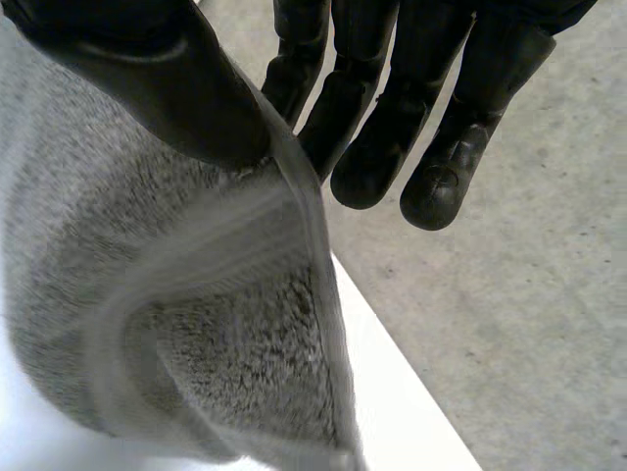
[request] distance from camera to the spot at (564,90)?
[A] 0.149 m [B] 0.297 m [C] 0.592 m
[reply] [C] 0.592 m
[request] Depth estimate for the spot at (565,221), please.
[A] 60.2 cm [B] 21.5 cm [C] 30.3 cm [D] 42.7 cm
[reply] [A] 60.2 cm
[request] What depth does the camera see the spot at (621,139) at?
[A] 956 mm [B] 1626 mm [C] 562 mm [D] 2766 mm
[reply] [C] 562 mm
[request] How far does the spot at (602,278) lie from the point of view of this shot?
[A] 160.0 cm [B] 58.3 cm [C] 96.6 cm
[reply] [B] 58.3 cm
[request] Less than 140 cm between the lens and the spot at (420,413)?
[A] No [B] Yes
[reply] [B] Yes
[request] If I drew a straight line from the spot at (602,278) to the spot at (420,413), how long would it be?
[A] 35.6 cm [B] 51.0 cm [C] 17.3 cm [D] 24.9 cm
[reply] [A] 35.6 cm
